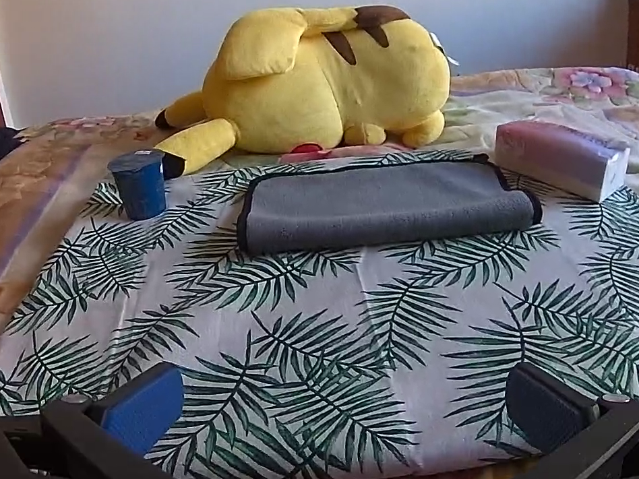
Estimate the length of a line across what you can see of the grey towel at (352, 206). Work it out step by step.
Real size ≈ 28.0 cm
Endpoints: (240, 216), (525, 191)
Size in pixels = √((525 − 240)² + (216 − 191)²) = 286 px
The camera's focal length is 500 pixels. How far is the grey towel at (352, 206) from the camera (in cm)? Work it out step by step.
Distance = focal length × real size / size in pixels = 500 × 28.0 / 286 = 49.0 cm
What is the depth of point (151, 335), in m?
0.35
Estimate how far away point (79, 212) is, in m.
0.60
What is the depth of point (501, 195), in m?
0.52
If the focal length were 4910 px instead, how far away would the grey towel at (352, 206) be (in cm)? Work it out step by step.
Distance = focal length × real size / size in pixels = 4910 × 28.0 / 286 = 480.7 cm
